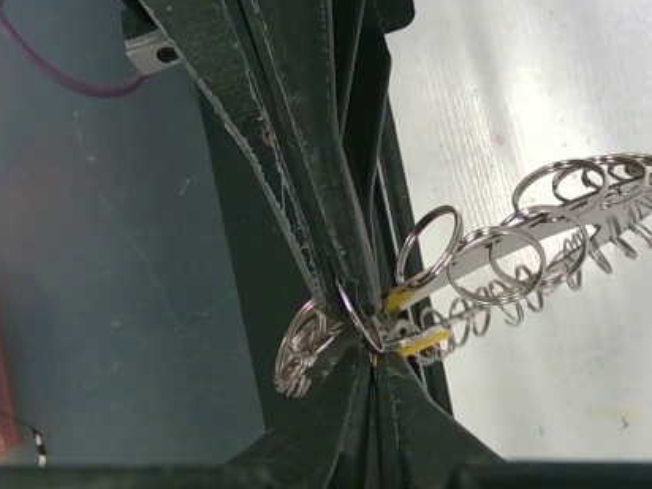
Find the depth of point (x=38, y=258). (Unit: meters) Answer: 0.627 m from the camera.
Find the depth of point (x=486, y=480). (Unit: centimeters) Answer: Approximately 3.4 cm.
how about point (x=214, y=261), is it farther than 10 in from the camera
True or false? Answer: True.
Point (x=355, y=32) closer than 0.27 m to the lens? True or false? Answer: True.
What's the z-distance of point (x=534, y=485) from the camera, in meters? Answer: Somewhere near 0.031 m.
